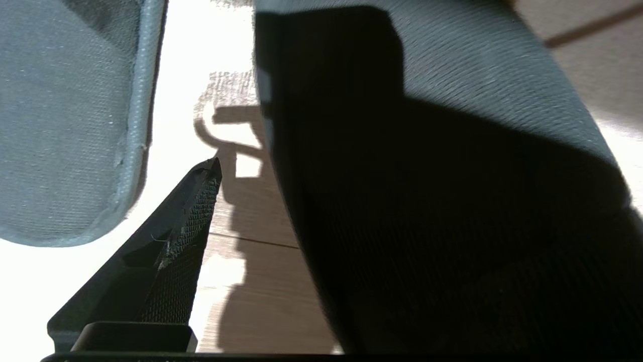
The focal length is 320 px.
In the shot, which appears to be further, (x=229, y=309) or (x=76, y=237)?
(x=229, y=309)

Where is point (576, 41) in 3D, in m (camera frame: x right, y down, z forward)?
(0.126, -0.069, 0.160)

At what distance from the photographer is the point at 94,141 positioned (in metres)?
0.137

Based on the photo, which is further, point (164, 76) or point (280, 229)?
point (280, 229)

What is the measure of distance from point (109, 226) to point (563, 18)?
9.60 inches

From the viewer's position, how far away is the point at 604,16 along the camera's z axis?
15.7 centimetres

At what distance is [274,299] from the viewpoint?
0.211m

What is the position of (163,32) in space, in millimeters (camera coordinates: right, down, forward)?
(-67, -62, 134)

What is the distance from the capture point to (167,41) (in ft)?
0.446

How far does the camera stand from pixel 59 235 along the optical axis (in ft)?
0.504

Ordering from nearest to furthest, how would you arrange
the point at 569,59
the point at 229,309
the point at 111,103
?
the point at 111,103 → the point at 569,59 → the point at 229,309

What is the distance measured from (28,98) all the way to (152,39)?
0.176ft

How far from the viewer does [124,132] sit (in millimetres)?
139

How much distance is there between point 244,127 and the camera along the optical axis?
0.519 feet

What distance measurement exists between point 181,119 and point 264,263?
0.315 feet

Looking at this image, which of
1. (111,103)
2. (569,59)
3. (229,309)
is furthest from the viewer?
(229,309)

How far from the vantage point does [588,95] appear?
6.84 inches

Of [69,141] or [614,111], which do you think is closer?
[69,141]

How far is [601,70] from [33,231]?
294 millimetres

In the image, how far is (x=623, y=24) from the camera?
159 millimetres

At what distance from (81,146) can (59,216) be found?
0.123 feet

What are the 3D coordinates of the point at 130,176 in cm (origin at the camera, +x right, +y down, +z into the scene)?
(-9.0, -0.2, 15.0)

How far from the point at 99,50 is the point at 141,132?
0.035m
